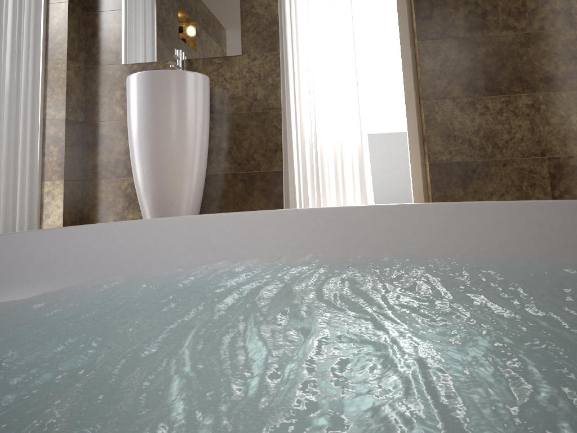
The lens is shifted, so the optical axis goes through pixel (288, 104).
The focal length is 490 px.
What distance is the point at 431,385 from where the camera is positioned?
487mm

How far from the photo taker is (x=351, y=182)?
9.00 feet

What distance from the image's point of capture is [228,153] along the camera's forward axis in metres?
2.90

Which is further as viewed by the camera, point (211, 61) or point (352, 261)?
point (211, 61)

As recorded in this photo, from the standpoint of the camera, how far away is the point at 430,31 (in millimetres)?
2863

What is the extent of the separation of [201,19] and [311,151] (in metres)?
1.08

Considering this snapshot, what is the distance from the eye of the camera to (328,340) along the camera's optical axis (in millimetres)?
642

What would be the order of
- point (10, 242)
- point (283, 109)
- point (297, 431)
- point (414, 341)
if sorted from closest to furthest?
point (297, 431)
point (414, 341)
point (10, 242)
point (283, 109)

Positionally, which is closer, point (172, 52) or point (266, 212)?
point (266, 212)

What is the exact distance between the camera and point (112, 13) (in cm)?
313

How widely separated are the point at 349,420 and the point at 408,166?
197 inches

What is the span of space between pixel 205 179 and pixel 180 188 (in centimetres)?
36

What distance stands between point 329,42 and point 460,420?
101 inches

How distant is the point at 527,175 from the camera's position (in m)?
2.68

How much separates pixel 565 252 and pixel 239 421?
3.38 feet

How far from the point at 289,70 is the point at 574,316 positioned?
2.30 m

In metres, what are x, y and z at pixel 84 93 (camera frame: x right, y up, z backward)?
(-1.29, 0.07, -3.07)

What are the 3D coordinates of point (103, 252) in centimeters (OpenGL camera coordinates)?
(-44, -35, -116)

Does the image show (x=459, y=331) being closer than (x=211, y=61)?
Yes

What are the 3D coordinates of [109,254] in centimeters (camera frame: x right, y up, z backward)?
(-43, -36, -116)

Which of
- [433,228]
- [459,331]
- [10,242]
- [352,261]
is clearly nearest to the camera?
[459,331]

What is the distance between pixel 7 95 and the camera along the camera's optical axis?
2.31m

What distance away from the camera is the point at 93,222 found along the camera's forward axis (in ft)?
9.63
